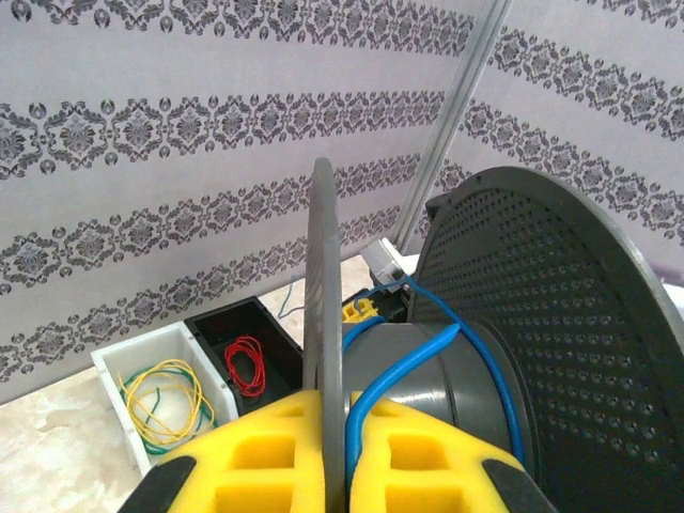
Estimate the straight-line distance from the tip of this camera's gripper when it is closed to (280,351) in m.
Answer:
0.560

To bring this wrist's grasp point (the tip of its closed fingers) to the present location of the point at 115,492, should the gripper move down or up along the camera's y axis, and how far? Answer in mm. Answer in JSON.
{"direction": "down", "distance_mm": 231}

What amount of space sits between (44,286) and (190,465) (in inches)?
20.26

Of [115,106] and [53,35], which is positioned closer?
[53,35]

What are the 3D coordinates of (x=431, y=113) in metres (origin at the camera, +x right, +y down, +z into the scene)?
(0.195, -0.297, 0.851)

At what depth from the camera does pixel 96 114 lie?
409 mm

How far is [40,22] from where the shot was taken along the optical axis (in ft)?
1.113

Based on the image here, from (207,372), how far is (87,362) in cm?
18.7

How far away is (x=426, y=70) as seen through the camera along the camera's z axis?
0.755 m

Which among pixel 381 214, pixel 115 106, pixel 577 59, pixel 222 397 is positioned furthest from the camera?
pixel 381 214

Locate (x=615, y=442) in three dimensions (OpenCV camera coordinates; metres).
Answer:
(0.066, 0.043, 0.098)

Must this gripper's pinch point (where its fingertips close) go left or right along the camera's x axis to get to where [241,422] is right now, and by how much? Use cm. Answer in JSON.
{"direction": "left", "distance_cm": 1.8}

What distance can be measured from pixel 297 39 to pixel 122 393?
50.8cm

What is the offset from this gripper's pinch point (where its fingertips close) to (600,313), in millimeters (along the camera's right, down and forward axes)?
(65, -21, 10)

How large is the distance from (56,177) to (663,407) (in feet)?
1.616

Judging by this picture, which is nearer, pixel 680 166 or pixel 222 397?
pixel 222 397

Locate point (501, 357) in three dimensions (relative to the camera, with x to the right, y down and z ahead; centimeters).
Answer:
(5.6, 3.3, 14.0)

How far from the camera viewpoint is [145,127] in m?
0.453

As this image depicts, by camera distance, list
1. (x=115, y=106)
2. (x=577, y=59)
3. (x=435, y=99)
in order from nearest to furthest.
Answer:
(x=115, y=106) → (x=577, y=59) → (x=435, y=99)

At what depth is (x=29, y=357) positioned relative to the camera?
0.512 m

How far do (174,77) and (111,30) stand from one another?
0.245 ft

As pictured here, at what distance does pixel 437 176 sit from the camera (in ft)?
3.115

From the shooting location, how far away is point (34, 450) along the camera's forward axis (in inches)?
19.22

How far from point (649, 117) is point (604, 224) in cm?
73.9

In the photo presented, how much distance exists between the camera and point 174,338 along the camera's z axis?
1.915 feet

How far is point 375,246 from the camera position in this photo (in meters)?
0.399
